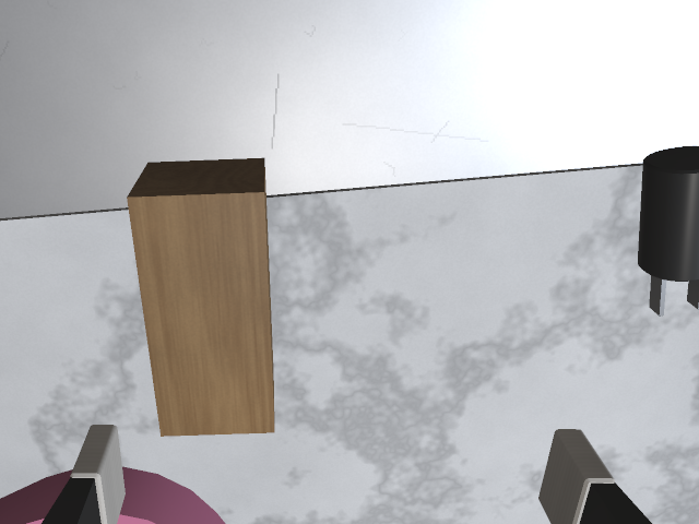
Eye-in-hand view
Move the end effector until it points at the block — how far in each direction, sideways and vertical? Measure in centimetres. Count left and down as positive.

[+3.3, -0.8]

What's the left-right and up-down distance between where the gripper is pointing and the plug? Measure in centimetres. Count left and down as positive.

[-11.2, -2.7]

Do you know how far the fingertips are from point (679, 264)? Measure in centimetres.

13.8

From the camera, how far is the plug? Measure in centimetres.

19.1

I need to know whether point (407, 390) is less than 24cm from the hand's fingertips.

yes

